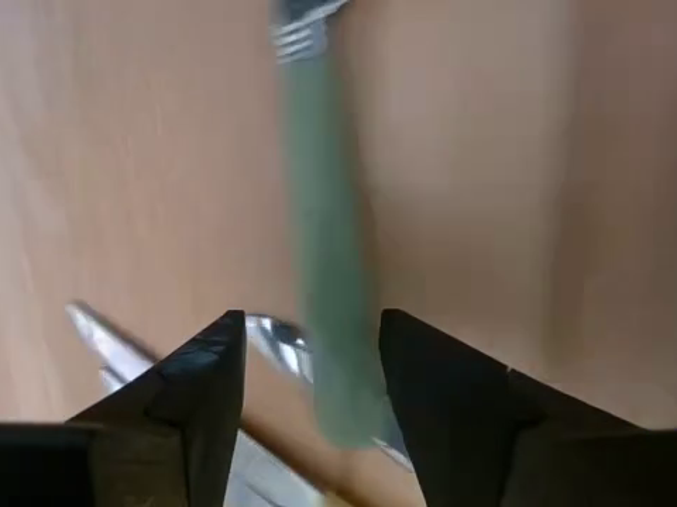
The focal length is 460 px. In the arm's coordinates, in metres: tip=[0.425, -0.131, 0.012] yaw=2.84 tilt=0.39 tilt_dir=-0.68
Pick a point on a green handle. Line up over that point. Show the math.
Green handle: at (322, 254)
Going straight down, the gripper lands at: (327, 319)
Gap right in the picture ≈ -0.001 m
Gap up in the picture ≈ 0.017 m
Picture right, in the arm's axes = (cos(yaw), sin(yaw)) = (cos(2.84), sin(2.84)) = (-0.955, 0.297)
Picture up, in the arm's axes = (-sin(yaw), cos(yaw)) = (-0.297, -0.955)
Move = gap right × picture right + gap up × picture up = -0.001 × (-0.955, 0.297) + 0.017 × (-0.297, -0.955) = (-0.004, -0.017) m
Goal = tip + move = (0.425, -0.131) + (-0.004, -0.017) = (0.421, -0.148) m
Length of the move = √((-0.004)² + (-0.017)²) = 0.017 m
Lined up before the move (within 0.02 m)? 0.017 < 0.02, so yes
